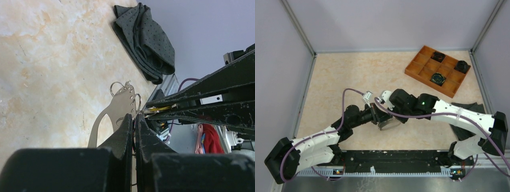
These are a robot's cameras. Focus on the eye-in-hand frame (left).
further back: point (69, 112) or point (231, 105) ... point (69, 112)
depth order point (115, 70) vs point (13, 41) - farther ... point (115, 70)
point-to-point distance point (36, 20)–point (133, 28) ... 30.2 cm
sensor-to-point (133, 28) distance ... 51.9 cm
depth reading for point (36, 20) ... 27.8 cm
point (139, 134) distance from lens ... 9.8 cm
